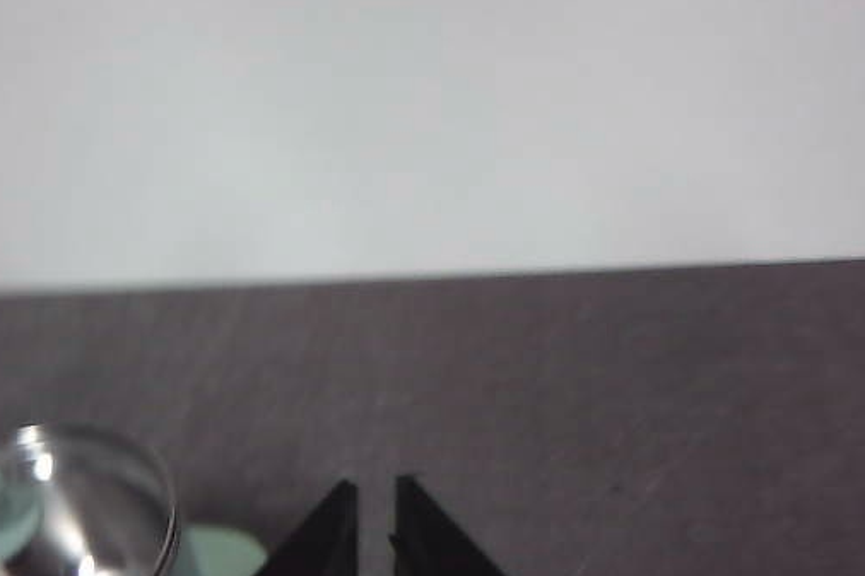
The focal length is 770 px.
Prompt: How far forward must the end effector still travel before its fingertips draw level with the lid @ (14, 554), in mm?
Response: Roughly 163 millimeters ahead of the tips.

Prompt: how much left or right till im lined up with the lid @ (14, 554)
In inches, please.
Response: 5.9 inches to the left, approximately.

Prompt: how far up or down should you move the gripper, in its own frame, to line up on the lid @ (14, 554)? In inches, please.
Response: Move the gripper 5.4 inches down.

